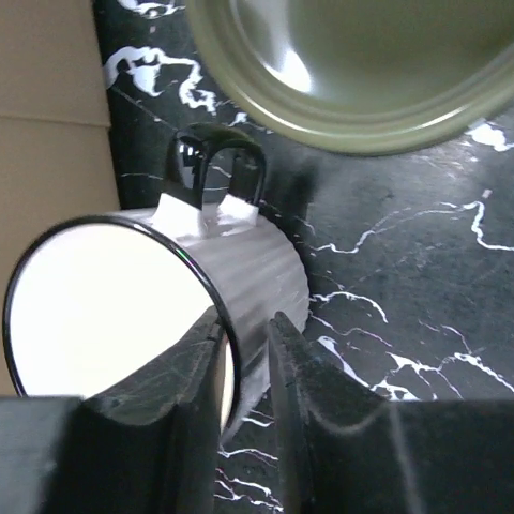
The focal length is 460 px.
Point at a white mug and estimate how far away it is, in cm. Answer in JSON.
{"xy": [121, 275], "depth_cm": 14.9}
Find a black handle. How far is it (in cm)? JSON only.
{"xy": [200, 139], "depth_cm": 13.4}
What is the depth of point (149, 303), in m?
0.15
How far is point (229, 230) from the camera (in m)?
0.16
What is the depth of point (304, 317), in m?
0.20
